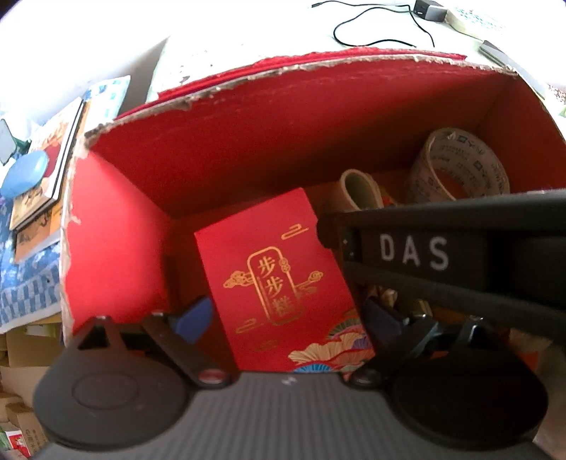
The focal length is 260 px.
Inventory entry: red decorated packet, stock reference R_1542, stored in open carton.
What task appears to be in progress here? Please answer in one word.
Grasping
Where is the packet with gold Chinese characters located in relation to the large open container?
The packet is inside the large open red box.
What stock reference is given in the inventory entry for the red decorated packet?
R_1542
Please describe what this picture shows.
A black gripper is positioned over an open red box that holds a red packet with gold decoration, a roll of clear tape and other items.
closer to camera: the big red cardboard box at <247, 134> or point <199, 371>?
point <199, 371>
